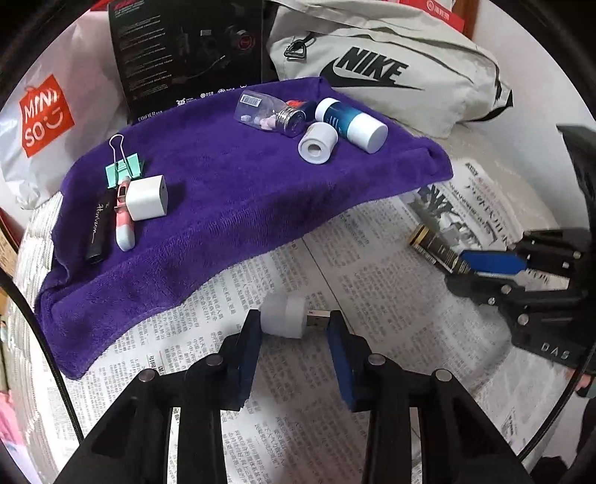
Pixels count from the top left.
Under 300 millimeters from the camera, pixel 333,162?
Yes
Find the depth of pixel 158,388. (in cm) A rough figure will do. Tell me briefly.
Seen from the camera, pixel 158,388 lies at a depth of 6 centimeters.
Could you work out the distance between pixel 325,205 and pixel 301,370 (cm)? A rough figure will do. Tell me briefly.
The distance of pixel 325,205 from pixel 301,370 is about 10 centimeters.
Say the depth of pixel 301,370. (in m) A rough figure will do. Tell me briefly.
The range from the camera to pixel 301,370 is 0.11 meters.
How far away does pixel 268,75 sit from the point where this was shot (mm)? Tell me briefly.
Relative to the camera, pixel 268,75 sits at a depth of 277 millimeters.
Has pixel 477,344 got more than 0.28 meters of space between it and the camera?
No
